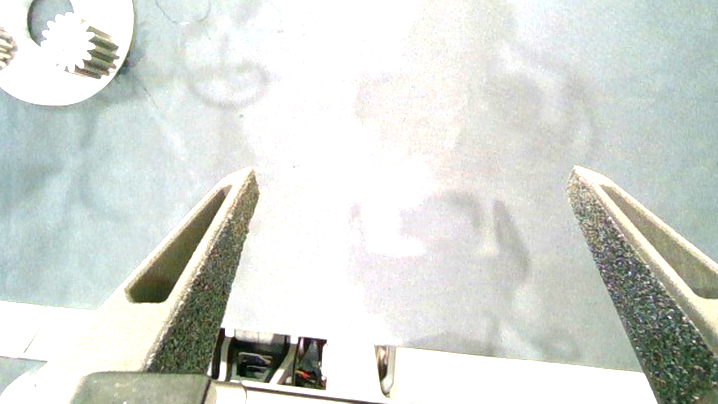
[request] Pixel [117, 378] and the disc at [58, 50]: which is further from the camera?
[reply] disc at [58, 50]
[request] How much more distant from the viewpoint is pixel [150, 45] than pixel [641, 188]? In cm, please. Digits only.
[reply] 5.2
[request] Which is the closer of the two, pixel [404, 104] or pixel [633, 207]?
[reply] pixel [633, 207]
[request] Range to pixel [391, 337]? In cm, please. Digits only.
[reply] 30.3
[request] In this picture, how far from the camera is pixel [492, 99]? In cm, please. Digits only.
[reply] 28.5
